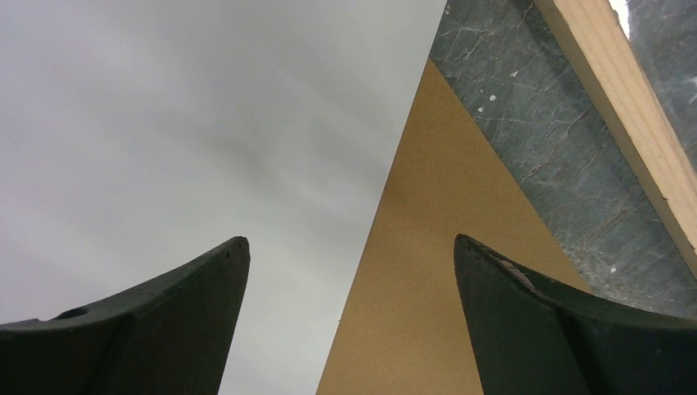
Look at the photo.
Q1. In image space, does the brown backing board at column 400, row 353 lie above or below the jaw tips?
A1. In the picture, the brown backing board at column 400, row 353 is below the jaw tips.

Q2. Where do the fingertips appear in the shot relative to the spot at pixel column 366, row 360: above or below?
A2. In the shot, the fingertips are above the spot at pixel column 366, row 360.

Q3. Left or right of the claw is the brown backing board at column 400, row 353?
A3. Right, I think.

